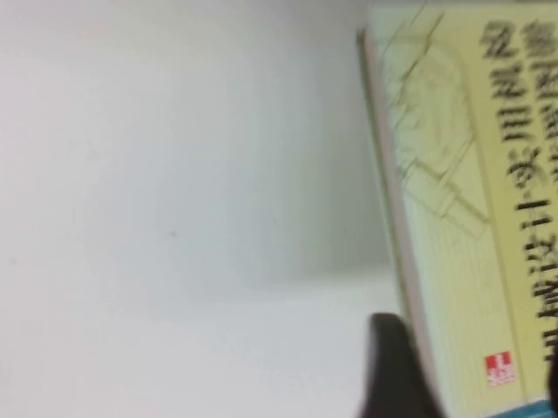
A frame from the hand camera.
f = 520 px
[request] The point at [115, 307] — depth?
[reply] approximately 31.0 centimetres
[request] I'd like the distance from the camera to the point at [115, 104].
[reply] approximately 32.4 centimetres
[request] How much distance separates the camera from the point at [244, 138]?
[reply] approximately 34.2 centimetres
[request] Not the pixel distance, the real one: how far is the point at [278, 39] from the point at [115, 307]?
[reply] approximately 20.3 centimetres
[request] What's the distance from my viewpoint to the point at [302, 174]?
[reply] approximately 34.8 centimetres
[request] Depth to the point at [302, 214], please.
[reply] approximately 34.4 centimetres
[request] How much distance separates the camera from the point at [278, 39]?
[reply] approximately 35.6 centimetres
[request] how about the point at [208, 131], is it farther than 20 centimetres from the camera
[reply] yes
